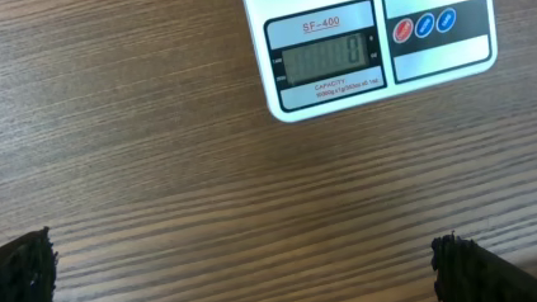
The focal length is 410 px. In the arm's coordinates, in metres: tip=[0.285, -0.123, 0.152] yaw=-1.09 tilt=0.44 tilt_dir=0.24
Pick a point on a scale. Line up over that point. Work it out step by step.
Scale: at (371, 32)
Going straight down, the gripper lands at: (224, 158)
Offset right in the image ≈ 0.086 m
Offset up in the image ≈ 0.078 m
Image right, in the arm's axes = (cos(yaw), sin(yaw)) = (cos(-1.09), sin(-1.09)) = (0.462, -0.887)
Image up, in the arm's axes = (-sin(yaw), cos(yaw)) = (0.887, 0.462)
Move = offset right * image right + offset up * image up = 0.086 * (0.462, -0.887) + 0.078 * (0.887, 0.462) = (0.109, -0.040) m
Target = tip + move = (0.285, -0.123) + (0.109, -0.040) = (0.394, -0.163) m
Distance to move = sqrt(0.109^2 + (-0.040)^2) = 0.116 m
Already lined up (within 0.02 m)? 0.116 >= 0.02, so no
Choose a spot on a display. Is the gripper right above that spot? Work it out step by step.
Display: at (323, 59)
Going straight down, the gripper lands at: (224, 158)
Offset right in the image ≈ 0.057 m
Offset up in the image ≈ 0.062 m
Image right, in the arm's axes = (cos(yaw), sin(yaw)) = (cos(-1.09), sin(-1.09)) = (0.462, -0.887)
Image up, in the arm's axes = (-sin(yaw), cos(yaw)) = (0.887, 0.462)
Move = offset right * image right + offset up * image up = 0.057 * (0.462, -0.887) + 0.062 * (0.887, 0.462) = (0.081, -0.022) m
Target = tip + move = (0.285, -0.123) + (0.081, -0.022) = (0.366, -0.145) m
Distance to move = sqrt(0.081^2 + (-0.022)^2) = 0.084 m
Lined up (within 0.02 m)? 0.084 >= 0.02, so no
